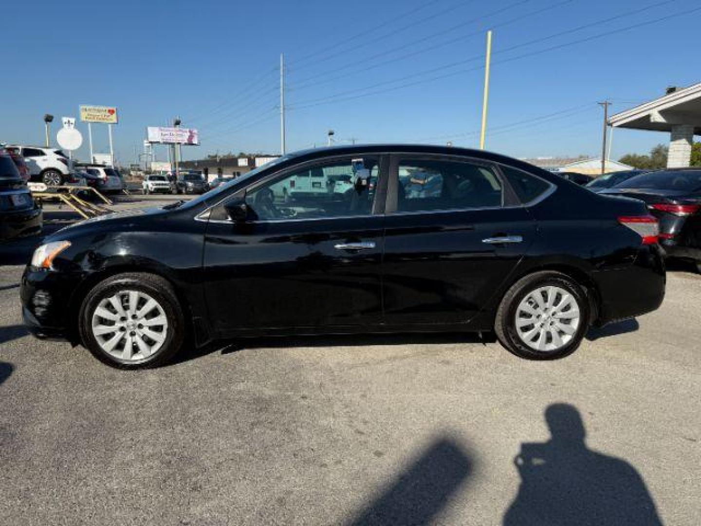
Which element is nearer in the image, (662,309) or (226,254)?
(226,254)

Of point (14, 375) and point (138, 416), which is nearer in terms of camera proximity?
point (138, 416)

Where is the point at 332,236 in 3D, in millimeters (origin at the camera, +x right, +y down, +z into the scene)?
(-130, -188, 3496)

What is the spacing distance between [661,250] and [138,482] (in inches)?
164

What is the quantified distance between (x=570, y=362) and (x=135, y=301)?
3.28m

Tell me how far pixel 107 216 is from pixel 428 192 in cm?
255

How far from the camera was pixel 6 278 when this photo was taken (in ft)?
21.3

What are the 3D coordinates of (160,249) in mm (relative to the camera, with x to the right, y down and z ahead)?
(-1324, -93, 3430)

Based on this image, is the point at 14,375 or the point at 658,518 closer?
the point at 658,518

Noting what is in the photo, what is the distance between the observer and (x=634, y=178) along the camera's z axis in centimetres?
806

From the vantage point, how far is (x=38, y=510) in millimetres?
2133

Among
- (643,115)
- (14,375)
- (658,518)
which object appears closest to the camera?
(658,518)

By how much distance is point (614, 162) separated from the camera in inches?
2650

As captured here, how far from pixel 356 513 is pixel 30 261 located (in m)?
3.02

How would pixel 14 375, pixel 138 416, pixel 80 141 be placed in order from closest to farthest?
pixel 138 416
pixel 14 375
pixel 80 141

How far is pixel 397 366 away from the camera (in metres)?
3.67

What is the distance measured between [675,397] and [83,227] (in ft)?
14.0

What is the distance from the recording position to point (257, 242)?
136 inches

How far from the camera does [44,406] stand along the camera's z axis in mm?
3041

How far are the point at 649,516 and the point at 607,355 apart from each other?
2039 mm

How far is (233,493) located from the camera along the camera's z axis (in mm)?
2268

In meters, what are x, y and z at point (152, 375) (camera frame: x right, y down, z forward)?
(-1.41, 0.80, 3.49)

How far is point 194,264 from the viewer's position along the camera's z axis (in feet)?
11.2
